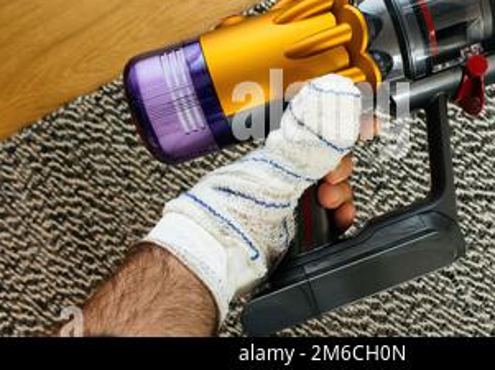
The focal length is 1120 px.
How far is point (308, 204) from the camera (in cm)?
87.2
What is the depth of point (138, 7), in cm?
102.2
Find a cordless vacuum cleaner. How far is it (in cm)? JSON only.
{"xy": [380, 50], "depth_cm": 83.8}
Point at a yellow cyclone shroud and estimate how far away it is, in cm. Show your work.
Location: (291, 43)
Edge pixels: (208, 69), (365, 22)
Span in the image = √((365 − 208)² + (69 − 22)²) = 164 px
Real span ≈ 12.1 cm
Distance from the camera = focal length × real span ÷ span in the image = 1120 × 12.1 ÷ 164 = 82.6 cm
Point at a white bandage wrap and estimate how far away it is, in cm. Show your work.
Location: (260, 191)
Edge pixels: (191, 270), (352, 86)
Span in the image = √((352 − 191)² + (270 − 86)²) = 244 px
Real span ≈ 17.8 cm
Distance from the camera = focal length × real span ÷ span in the image = 1120 × 17.8 ÷ 244 = 81.7 cm
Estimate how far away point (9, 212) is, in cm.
102.7
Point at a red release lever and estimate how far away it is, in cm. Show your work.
Location: (472, 86)
Edge pixels: (469, 114), (477, 55)
Span in the image = √((477 − 469)² + (114 − 55)²) = 60 px
Real span ≈ 4.5 cm
Distance from the camera = focal length × real span ÷ span in the image = 1120 × 4.5 ÷ 60 = 84.0 cm
